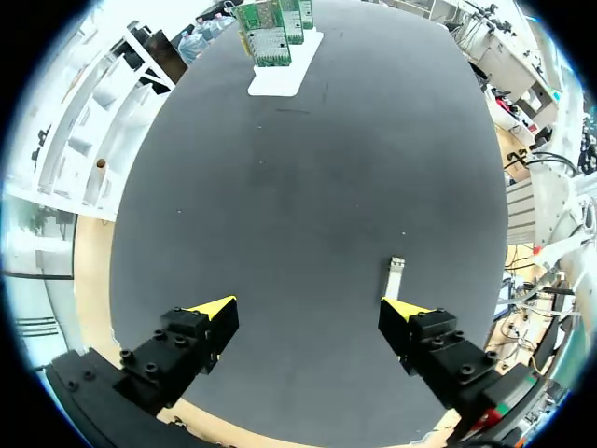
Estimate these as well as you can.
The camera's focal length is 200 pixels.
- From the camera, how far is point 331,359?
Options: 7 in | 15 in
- 7 in
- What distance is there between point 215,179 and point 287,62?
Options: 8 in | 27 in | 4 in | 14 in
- 8 in
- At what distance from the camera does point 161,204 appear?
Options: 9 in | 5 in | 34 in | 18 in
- 9 in
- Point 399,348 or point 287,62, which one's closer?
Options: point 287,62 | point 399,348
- point 399,348
